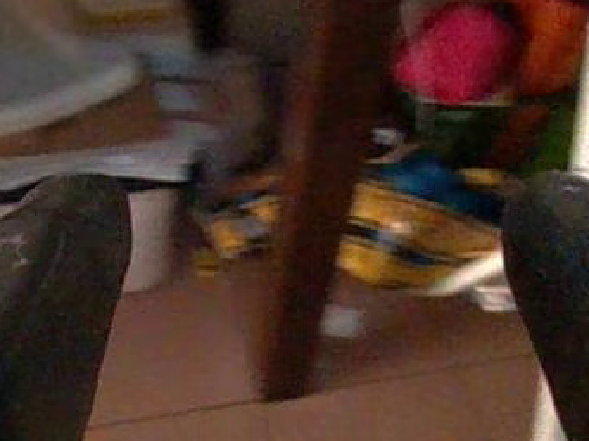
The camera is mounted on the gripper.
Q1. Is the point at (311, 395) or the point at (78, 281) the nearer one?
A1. the point at (78, 281)

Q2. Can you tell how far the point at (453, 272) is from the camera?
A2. roughly 92.6 centimeters

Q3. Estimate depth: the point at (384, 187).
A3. roughly 91.0 centimeters

